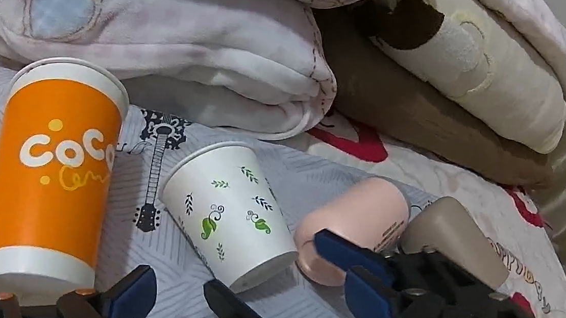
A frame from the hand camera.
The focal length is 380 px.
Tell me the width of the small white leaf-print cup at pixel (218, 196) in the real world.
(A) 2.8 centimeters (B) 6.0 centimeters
B
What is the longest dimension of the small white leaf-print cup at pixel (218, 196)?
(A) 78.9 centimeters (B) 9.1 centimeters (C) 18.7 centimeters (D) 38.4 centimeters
B
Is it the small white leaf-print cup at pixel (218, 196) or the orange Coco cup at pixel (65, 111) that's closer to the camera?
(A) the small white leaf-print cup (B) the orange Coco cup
B
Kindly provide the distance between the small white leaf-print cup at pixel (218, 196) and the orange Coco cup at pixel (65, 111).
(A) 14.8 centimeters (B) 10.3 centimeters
B
